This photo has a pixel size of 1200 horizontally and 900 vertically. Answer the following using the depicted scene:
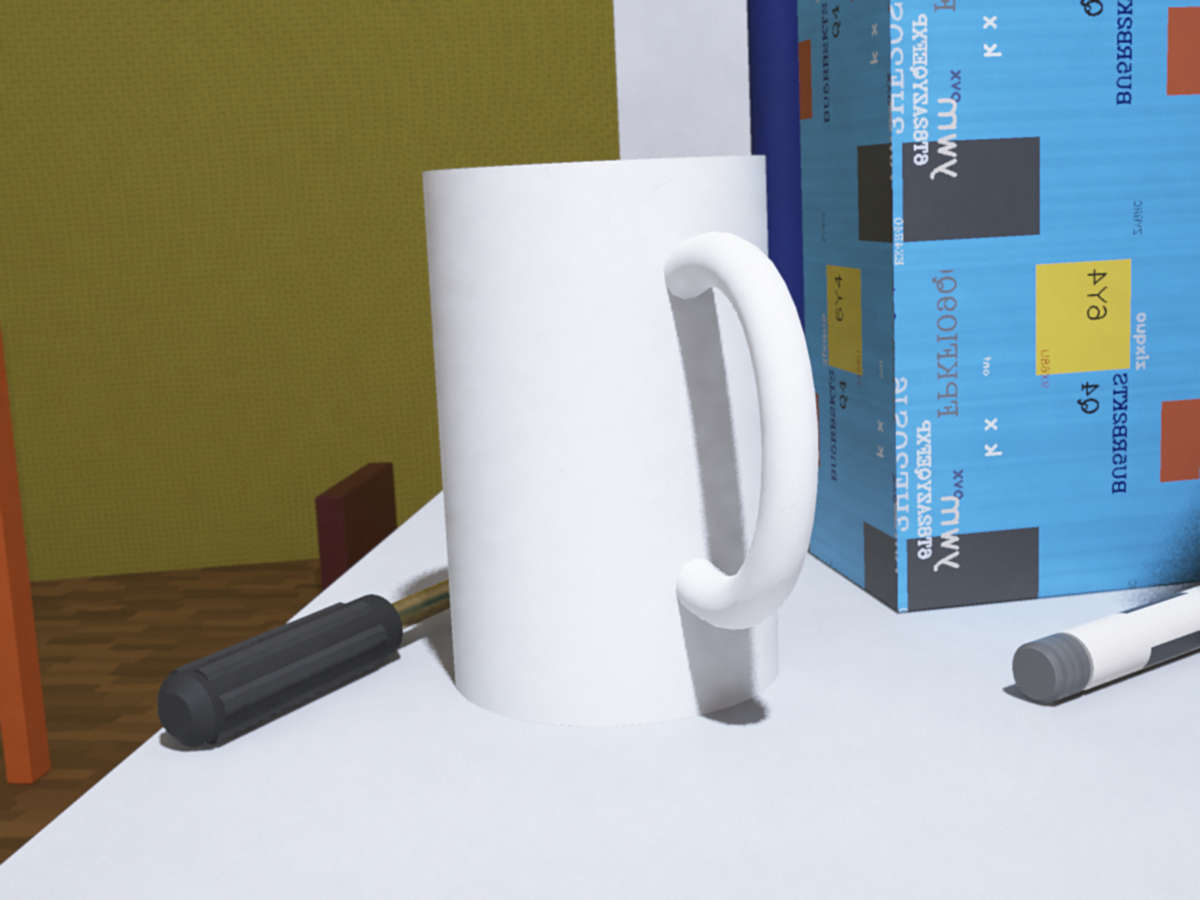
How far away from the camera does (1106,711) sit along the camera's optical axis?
0.29m

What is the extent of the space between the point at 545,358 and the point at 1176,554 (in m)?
0.18

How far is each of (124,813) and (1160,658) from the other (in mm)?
204

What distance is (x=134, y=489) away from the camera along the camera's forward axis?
310.0cm

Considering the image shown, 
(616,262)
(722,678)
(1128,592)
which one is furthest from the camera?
(1128,592)

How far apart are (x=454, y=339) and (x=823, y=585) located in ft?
0.45

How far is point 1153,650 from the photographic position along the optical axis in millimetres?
311

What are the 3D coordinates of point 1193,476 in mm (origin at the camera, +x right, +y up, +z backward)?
(144, -6, -374)

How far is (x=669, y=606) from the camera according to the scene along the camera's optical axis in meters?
0.30

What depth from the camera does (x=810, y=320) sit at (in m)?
0.41

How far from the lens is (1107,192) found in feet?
1.17

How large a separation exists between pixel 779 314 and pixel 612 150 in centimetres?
293.1

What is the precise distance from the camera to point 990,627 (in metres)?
0.35

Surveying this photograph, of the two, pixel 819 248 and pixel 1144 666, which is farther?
pixel 819 248

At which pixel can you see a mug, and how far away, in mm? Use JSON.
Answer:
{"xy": [617, 435], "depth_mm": 289}

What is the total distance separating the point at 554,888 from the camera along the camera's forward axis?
0.23 meters

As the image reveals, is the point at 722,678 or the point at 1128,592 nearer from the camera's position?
the point at 722,678

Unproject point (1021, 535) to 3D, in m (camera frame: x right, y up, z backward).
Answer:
(0.101, -0.020, -0.367)
